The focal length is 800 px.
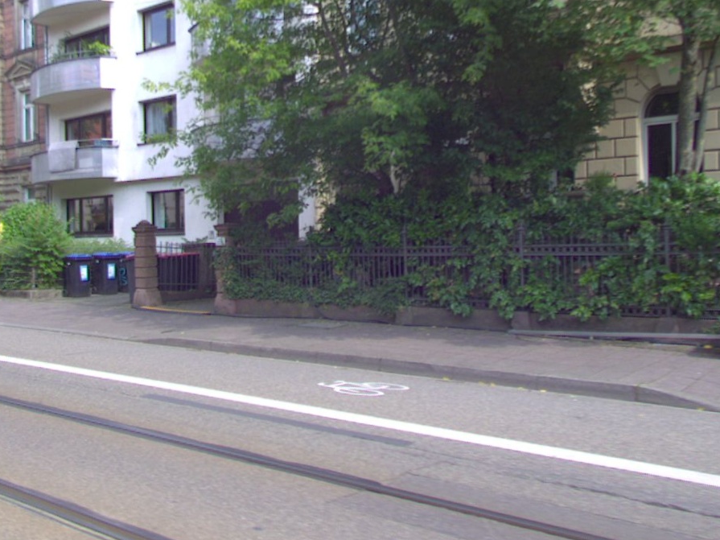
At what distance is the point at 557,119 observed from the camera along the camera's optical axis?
11159mm

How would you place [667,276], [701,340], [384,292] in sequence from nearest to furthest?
1. [701,340]
2. [667,276]
3. [384,292]

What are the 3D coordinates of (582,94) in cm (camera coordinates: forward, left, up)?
(1128, -306, 236)

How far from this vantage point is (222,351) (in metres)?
11.3

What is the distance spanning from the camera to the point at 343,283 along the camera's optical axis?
13.5 m

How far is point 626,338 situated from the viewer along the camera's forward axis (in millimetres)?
10250

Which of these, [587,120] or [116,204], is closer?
[587,120]

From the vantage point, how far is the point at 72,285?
19.8 metres

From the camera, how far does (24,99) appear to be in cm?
3050

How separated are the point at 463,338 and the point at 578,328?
1.52 metres

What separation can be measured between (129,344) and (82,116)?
1746cm

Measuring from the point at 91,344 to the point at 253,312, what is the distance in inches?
130

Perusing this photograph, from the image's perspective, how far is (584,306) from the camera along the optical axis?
36.2 ft

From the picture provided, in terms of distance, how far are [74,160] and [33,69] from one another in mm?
5846

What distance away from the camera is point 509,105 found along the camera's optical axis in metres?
11.7

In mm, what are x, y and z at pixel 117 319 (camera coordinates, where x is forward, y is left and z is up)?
(15314, 4701, -935)

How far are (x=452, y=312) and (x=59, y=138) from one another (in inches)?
836

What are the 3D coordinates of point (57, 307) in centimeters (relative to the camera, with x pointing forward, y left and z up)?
(1792, 692, -84)

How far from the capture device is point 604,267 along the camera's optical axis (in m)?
10.9

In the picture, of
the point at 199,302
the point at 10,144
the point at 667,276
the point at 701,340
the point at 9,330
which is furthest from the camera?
the point at 10,144

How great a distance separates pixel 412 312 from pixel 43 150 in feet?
71.1

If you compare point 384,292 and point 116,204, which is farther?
point 116,204

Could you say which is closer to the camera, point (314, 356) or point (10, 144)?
point (314, 356)
